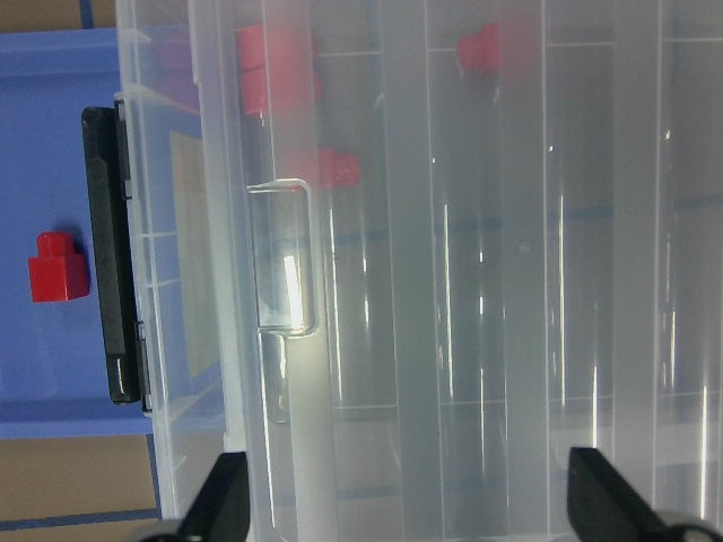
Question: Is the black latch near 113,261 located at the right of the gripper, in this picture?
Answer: No.

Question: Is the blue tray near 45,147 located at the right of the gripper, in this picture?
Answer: No.

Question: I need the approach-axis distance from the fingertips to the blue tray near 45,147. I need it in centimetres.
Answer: 29.9 centimetres.

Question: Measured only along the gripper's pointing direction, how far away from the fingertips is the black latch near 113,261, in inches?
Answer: 6.1 inches.

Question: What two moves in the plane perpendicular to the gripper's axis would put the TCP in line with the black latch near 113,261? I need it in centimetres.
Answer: 16.2 centimetres to the left / 4.7 centimetres up.

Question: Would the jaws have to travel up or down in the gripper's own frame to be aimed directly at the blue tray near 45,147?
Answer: Up.

